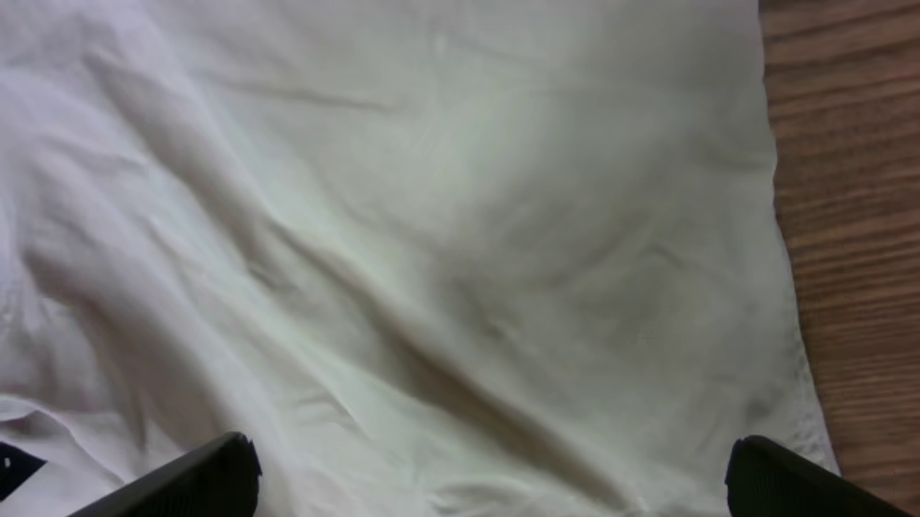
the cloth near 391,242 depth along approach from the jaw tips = 108 mm
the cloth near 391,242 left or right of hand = Left
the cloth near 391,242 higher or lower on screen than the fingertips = Higher
